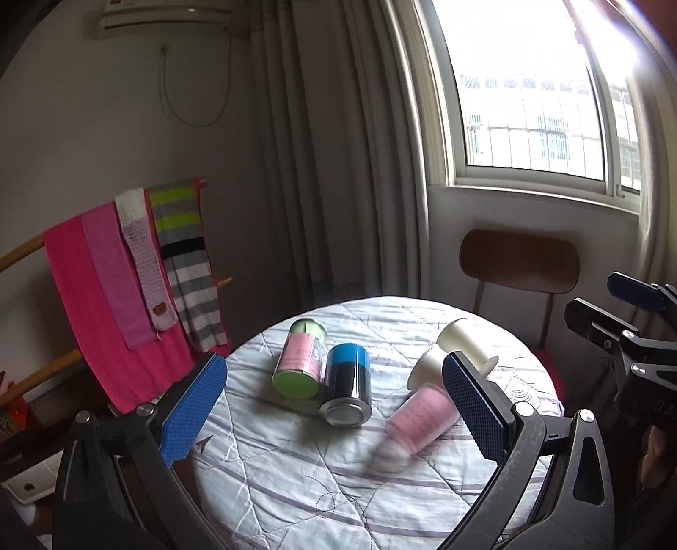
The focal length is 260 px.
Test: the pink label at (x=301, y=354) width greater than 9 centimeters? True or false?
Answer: False.
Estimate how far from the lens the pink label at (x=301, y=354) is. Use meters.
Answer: 0.357 meters.
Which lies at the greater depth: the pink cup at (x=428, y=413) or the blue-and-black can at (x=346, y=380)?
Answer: The blue-and-black can.
